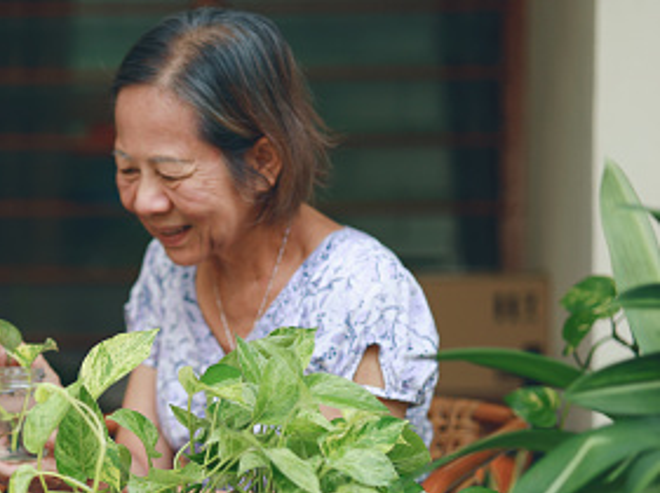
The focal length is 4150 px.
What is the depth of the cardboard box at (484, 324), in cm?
428.8
